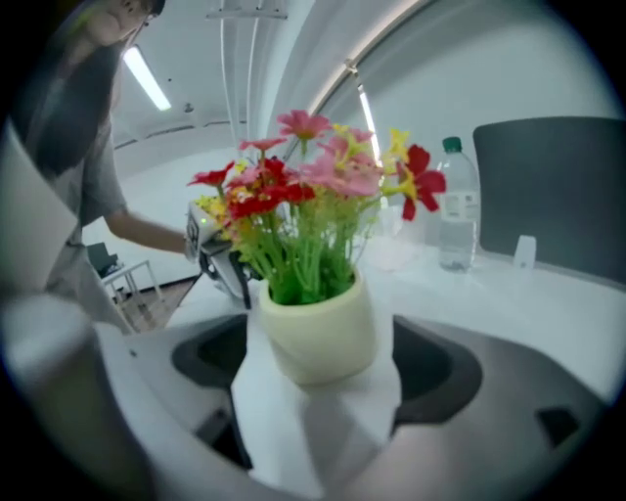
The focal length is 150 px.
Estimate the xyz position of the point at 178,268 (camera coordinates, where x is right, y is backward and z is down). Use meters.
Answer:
(-3.005, -2.556, 0.460)

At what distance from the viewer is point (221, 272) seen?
0.162m

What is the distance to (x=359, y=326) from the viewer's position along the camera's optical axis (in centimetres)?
9.1

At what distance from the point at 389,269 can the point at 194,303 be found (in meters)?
0.401

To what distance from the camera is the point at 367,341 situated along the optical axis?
0.319 ft

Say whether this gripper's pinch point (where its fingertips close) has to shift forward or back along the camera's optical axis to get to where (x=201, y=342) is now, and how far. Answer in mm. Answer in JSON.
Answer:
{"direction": "back", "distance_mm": 65}

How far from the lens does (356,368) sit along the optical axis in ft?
0.301

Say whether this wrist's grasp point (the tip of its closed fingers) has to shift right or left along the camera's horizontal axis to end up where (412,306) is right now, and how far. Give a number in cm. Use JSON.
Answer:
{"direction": "right", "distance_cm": 12.9}

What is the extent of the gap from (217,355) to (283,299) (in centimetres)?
5.7

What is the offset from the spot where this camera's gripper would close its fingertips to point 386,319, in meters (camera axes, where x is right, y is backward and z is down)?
(0.090, -0.044, 0.029)

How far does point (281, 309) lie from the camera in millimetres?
86

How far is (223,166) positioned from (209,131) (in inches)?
38.59

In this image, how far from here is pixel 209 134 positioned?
92.12 inches

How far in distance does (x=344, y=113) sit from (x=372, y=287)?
3.638 ft

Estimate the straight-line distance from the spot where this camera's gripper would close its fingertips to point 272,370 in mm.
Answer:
69

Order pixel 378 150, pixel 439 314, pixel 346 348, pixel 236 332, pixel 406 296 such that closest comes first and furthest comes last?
pixel 236 332 < pixel 346 348 < pixel 439 314 < pixel 406 296 < pixel 378 150

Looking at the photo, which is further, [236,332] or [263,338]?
[263,338]

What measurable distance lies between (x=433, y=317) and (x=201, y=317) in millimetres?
341

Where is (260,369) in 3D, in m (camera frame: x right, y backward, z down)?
(-0.051, -0.112, 0.115)

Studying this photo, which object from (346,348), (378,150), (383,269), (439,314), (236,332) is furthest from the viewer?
(378,150)

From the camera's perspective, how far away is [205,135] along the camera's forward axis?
7.577 ft

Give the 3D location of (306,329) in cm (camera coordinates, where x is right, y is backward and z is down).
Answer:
(-0.5, -8.1, 4.8)

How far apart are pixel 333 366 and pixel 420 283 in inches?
7.52

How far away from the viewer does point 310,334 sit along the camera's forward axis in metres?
0.081

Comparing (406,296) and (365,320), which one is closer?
(365,320)

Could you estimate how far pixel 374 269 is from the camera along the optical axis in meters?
0.278

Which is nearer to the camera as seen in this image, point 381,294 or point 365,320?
point 365,320
